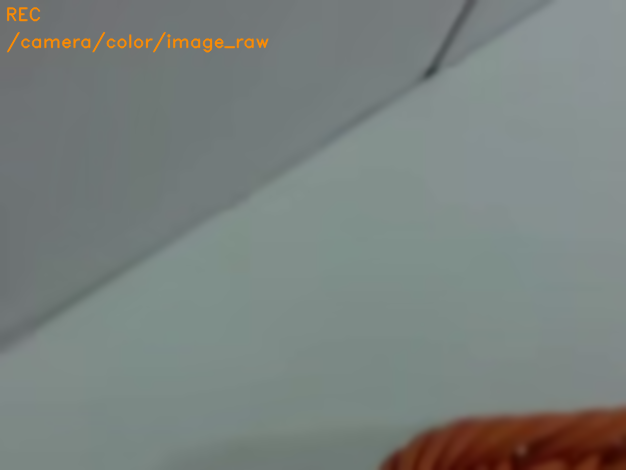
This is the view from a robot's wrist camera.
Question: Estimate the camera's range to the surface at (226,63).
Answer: 30.6 centimeters

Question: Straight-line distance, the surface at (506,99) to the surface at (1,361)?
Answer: 17.8 centimeters

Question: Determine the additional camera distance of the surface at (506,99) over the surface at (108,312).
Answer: 7.5 centimeters

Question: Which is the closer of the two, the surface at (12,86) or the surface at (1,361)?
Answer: the surface at (12,86)

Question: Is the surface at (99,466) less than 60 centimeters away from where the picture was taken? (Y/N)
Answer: Y

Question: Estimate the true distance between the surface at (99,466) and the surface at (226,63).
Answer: 10.2 centimeters

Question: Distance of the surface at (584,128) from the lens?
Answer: 42.6 centimeters

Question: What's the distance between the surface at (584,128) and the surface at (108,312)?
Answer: 16.2 centimeters

